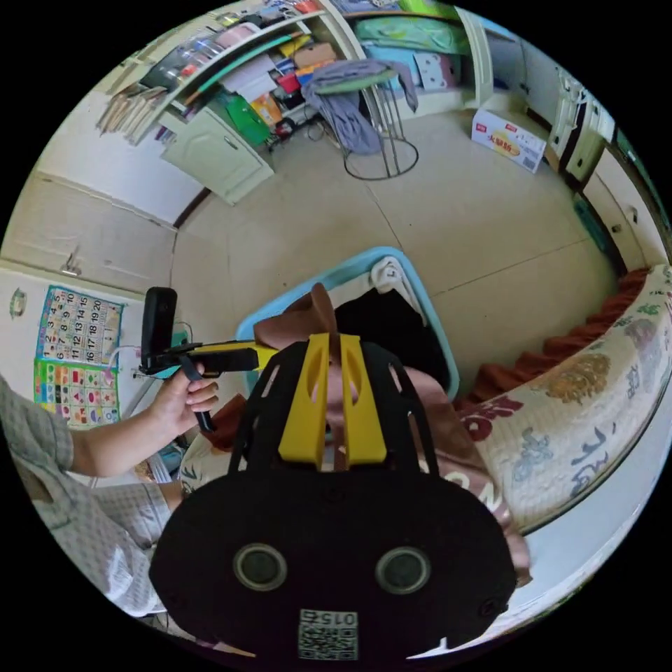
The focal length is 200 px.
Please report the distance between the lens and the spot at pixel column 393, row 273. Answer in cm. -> Roughly 42.3 cm
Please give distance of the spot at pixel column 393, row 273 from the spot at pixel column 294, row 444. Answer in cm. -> Roughly 43.4 cm
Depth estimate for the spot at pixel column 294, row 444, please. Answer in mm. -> Roughly 62 mm
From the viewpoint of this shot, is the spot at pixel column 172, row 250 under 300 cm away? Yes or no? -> Yes
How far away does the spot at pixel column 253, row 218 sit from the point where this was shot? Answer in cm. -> Roughly 95.9 cm
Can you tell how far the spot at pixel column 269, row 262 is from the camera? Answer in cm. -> Roughly 87.6 cm
